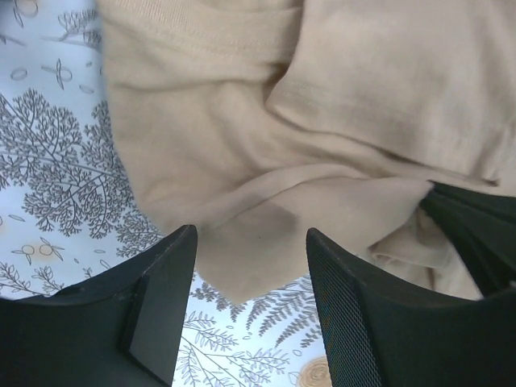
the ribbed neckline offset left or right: Right by 0.007 metres
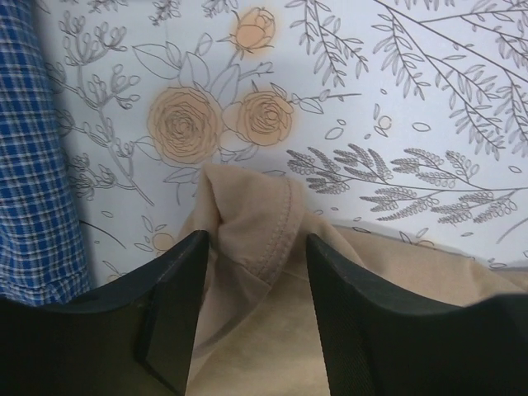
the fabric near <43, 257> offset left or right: Left by 0.101 metres
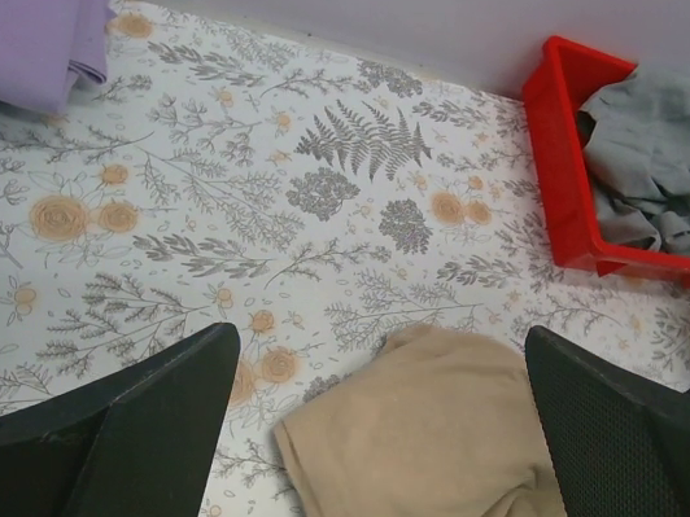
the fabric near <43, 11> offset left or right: Left by 0.249 metres
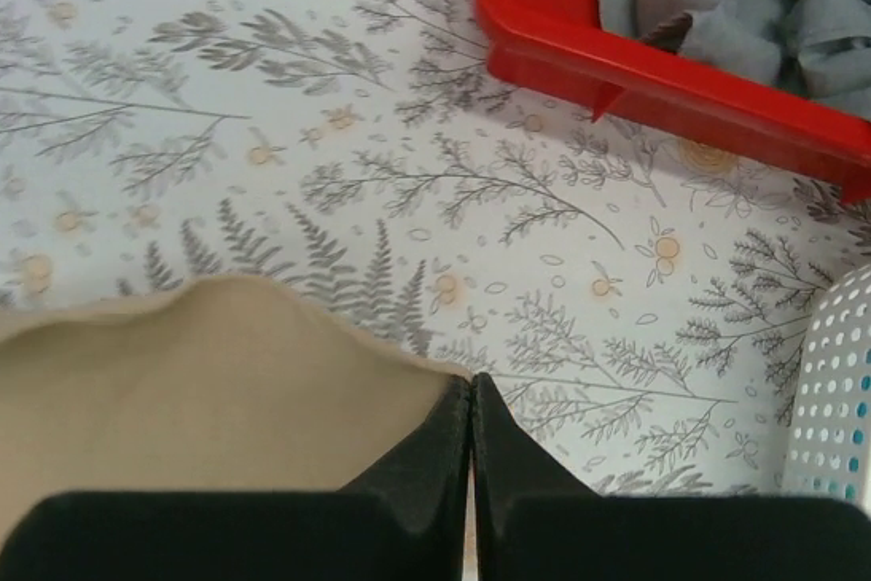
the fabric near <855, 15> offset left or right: Right by 0.169 metres
